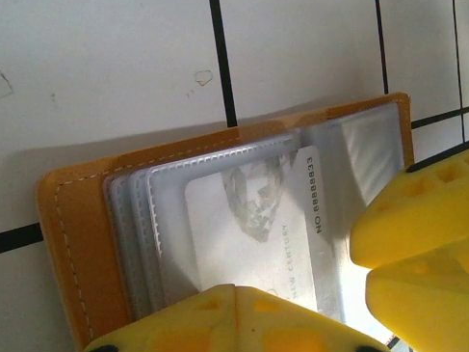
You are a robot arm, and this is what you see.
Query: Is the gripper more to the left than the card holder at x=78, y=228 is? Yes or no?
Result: no
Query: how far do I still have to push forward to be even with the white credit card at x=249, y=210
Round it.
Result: approx. 2 cm
